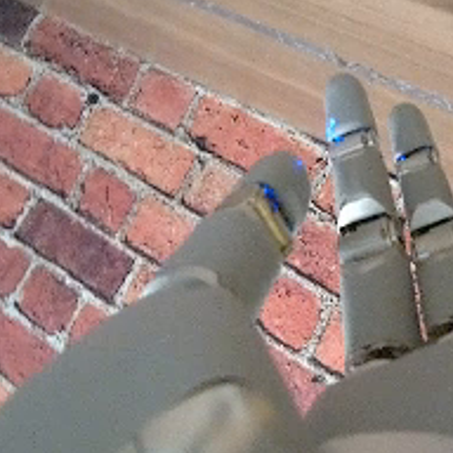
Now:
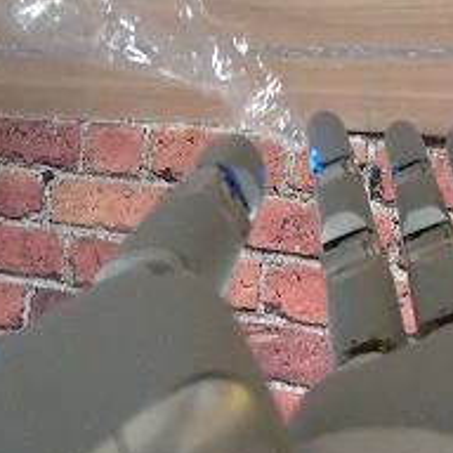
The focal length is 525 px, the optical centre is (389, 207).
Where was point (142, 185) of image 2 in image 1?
[174, 142]
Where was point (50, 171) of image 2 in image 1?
[97, 95]
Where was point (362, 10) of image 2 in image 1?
out of view
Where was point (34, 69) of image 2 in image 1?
out of view
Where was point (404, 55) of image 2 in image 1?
out of view
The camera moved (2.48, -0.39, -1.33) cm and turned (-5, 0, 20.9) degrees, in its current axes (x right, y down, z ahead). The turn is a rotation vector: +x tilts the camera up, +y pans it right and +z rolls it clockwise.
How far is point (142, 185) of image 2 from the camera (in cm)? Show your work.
Match in image 1: (174, 142)
Lens distortion: small, but non-square pixels can throw off triangulation
Depth ~ 67.0 cm
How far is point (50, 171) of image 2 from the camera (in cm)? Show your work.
Match in image 1: (97, 95)
Lens distortion: small, but non-square pixels can throw off triangulation
Depth ~ 70.6 cm
